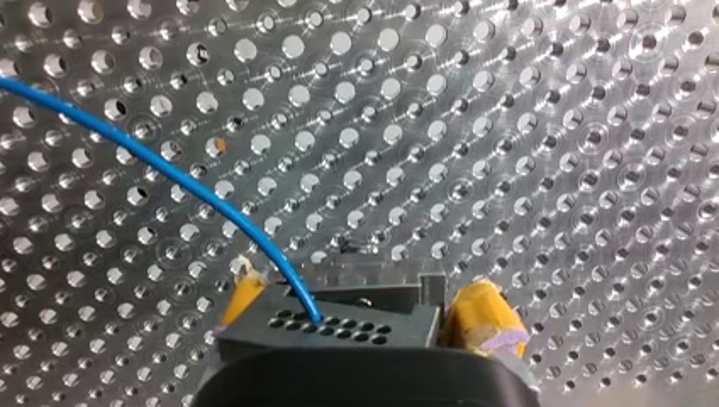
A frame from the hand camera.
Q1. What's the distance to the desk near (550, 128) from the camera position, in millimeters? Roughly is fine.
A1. 236 mm.

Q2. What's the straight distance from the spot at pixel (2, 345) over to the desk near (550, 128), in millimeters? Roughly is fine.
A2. 300 mm.

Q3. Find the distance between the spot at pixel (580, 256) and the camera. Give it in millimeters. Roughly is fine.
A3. 262 mm.

